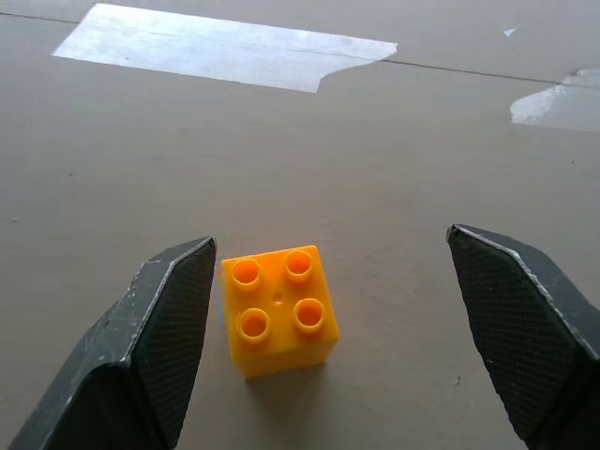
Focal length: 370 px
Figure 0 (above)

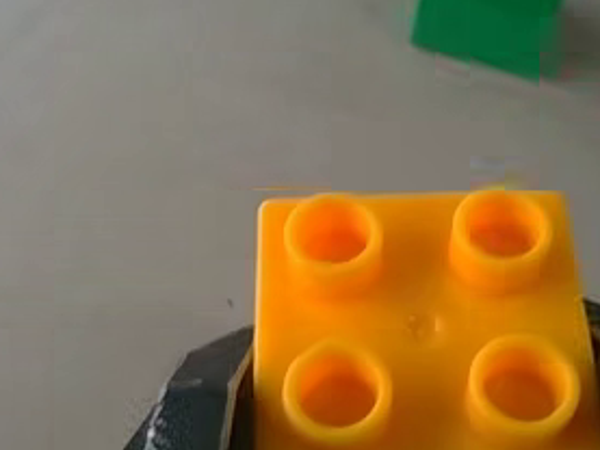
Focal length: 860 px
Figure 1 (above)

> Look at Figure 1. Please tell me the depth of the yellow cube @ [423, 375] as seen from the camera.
0.082 metres
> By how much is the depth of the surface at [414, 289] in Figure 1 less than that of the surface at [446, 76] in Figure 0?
0.153 metres
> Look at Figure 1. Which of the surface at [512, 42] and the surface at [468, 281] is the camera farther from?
the surface at [512, 42]
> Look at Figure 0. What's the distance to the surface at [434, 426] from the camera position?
0.122 metres
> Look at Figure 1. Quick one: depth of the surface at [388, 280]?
0.089 metres
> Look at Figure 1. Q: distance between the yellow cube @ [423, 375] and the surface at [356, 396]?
0.007 metres
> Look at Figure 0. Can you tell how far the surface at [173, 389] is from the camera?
0.069 metres
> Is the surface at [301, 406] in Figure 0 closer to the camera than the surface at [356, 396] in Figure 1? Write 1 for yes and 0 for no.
0
